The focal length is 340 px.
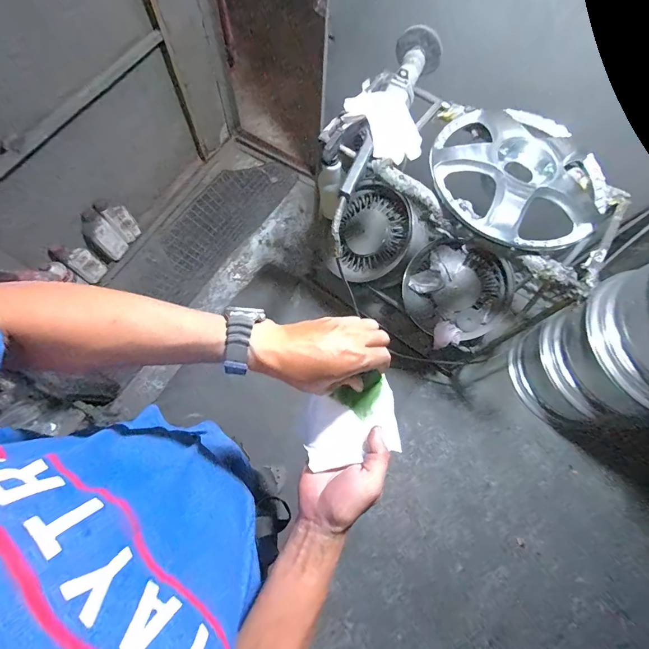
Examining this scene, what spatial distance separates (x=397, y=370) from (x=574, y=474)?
761 mm

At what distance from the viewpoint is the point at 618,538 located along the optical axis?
118.2cm

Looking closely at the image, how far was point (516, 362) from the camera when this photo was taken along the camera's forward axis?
140.7 cm

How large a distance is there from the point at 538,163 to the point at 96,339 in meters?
0.952

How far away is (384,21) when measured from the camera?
100.2cm

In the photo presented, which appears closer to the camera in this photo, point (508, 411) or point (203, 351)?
point (203, 351)

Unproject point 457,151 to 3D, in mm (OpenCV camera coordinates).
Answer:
(322, -420, 817)

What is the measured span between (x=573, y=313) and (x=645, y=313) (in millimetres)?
213

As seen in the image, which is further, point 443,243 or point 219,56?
point 219,56

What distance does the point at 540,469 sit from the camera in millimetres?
1264

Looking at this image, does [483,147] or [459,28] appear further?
[459,28]

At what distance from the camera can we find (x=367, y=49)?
1074mm

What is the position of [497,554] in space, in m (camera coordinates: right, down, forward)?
(0.596, 0.788, 1.160)

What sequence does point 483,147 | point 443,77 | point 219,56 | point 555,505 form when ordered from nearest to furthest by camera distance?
point 483,147 → point 443,77 → point 555,505 → point 219,56

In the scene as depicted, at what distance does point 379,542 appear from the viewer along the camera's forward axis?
3.831 ft

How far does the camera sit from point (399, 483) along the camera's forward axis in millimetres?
1241

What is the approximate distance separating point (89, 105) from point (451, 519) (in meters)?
1.829

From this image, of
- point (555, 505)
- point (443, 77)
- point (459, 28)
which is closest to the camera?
point (459, 28)

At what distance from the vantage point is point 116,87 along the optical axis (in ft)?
3.672

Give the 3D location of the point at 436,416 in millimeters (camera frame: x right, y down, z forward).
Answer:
(442, 362, 1335)

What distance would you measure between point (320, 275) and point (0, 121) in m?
1.096

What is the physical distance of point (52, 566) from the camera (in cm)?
18.0

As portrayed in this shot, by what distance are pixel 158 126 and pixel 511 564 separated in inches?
82.25
